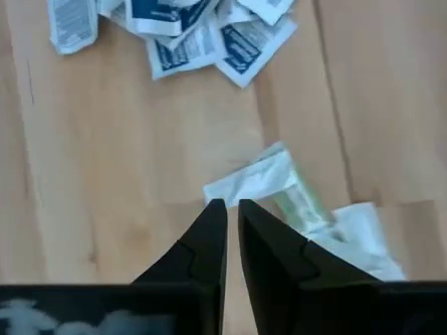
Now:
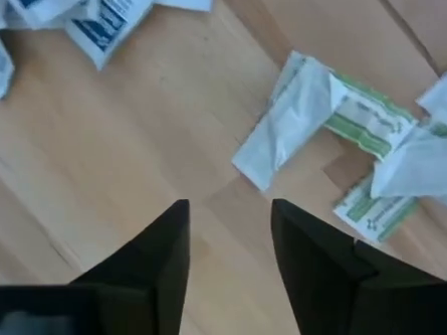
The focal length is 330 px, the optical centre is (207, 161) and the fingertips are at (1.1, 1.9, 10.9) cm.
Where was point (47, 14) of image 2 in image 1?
[144, 28]
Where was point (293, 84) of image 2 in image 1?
[268, 160]
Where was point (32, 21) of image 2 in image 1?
[131, 26]
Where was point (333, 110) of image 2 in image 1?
[283, 188]
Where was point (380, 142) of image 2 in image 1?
[300, 223]
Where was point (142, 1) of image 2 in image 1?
[206, 58]
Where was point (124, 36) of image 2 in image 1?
[182, 70]
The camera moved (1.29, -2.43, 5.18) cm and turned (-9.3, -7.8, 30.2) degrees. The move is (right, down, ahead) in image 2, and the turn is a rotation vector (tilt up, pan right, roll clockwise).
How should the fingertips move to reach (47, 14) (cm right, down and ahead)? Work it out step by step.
Match in image 1: (144, 28)
Lens distortion: small
With the camera's turn undone = (144, 28) rotated by (9.3, 7.8, -30.2) degrees = (110, 11)
Parallax in x = 110 − 47 = 63 px
Pixels from centre = 110 − 207 = -97 px
Depth = (focal length × move right − pixels from centre × move ahead) / parallax = (330 × 1.29 − (-97) × 5.18) / 63 = (425.7 − (-502.46)) / 63 = 928.16 / 63 = 14.7 cm
Right of the camera = (x − centre x) × depth / focal length = (47 − 207) × 14.7 / 330 = -7.1 cm
Down from the camera = (y − centre y) × depth / focal length = (14 − 161) × 14.7 / 330 = -6.5 cm
From the fingertips = (right, down, depth) − fingertips = (-7.1, -6.5, 14.7) − (1.1, 1.9, 10.9) = (-8.2, -8.4, 3.8) cm
Would closing now pinch that exact spot? no
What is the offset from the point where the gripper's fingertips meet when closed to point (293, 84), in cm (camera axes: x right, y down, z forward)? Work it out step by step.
Match in image 1: (268, 160)
Lens distortion: small
With the camera's turn undone = (268, 160) rotated by (9.3, 7.8, -30.2) degrees = (292, 63)
Parallax in y = 63 − 84 = -21 px
Pixels from centre = 63 − 161 = -98 px
Depth = (focal length × move down − pixels from centre × move ahead) / parallax = (330 × (-2.43) − (-98) × 5.18) / (-21) = (-801.9 − (-507.64)) / (-21) = -294.26 / (-21) = 14.0 cm
Right of the camera = (x − centre x) × depth / focal length = (293 − 207) × 14.0 / 330 = 3.6 cm
Down from the camera = (y − centre y) × depth / focal length = (84 − 161) × 14.0 / 330 = -3.3 cm
From the fingertips = (right, down, depth) − fingertips = (3.6, -3.3, 14.0) − (1.1, 1.9, 10.9) = (2.5, -5.2, 3.1) cm
Would closing now pinch that exact spot? no
